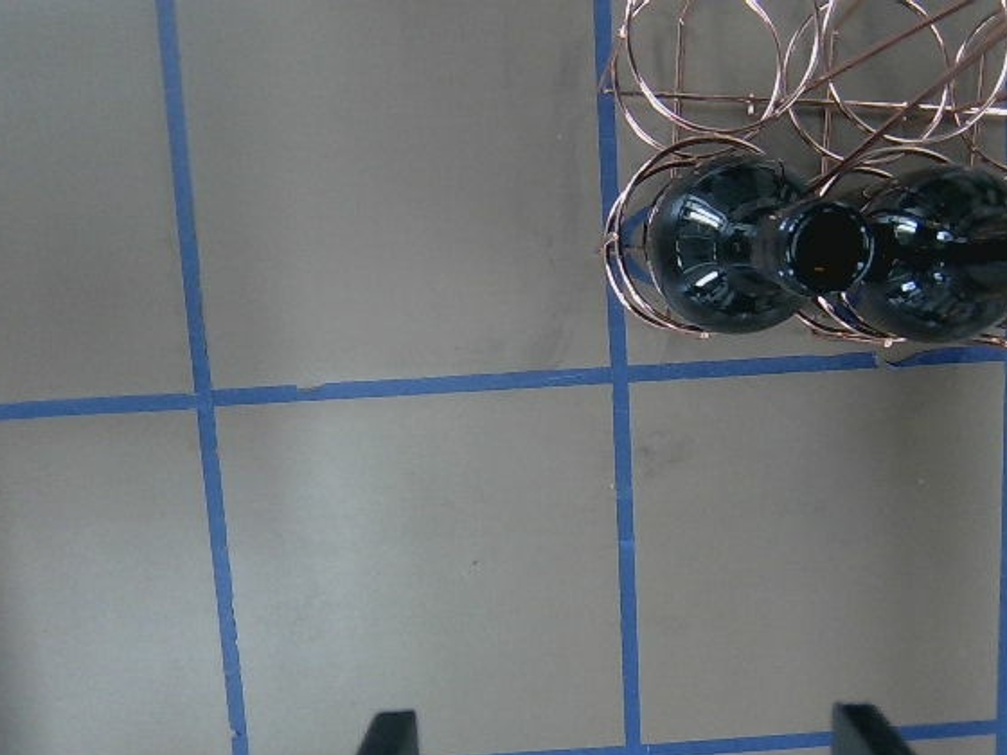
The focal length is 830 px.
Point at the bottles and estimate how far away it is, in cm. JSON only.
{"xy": [727, 252], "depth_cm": 31.3}
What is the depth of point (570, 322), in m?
0.485
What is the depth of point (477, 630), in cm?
50.8
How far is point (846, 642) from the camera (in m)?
0.517
